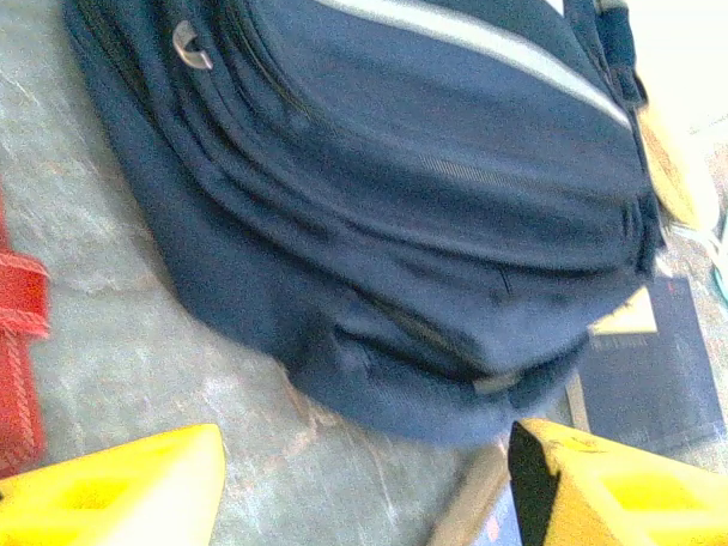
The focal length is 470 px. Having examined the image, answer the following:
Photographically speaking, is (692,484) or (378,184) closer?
(692,484)

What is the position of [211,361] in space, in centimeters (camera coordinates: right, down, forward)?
(-5.7, 3.3, 17.6)

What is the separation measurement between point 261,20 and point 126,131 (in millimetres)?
62

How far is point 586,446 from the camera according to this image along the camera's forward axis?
0.077 meters

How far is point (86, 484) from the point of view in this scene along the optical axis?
7.3 centimetres

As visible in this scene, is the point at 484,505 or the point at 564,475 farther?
the point at 484,505

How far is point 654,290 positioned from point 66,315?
1.263ft

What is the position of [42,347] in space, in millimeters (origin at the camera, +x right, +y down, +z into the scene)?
(-102, 24, 147)

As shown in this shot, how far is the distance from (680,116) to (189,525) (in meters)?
0.522

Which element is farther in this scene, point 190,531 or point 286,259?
point 286,259

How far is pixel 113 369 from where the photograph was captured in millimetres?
156

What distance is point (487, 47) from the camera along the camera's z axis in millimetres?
210

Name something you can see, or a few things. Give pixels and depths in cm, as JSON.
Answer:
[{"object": "red pouch", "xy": [5, 365], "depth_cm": 12.9}, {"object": "bag", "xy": [400, 198], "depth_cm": 17.5}]

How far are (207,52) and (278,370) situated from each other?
11.9cm

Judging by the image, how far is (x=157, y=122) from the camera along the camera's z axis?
16.4 centimetres

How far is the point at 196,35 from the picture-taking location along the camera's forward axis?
0.151 metres

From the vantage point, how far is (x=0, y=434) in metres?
0.124

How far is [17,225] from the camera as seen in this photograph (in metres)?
0.152
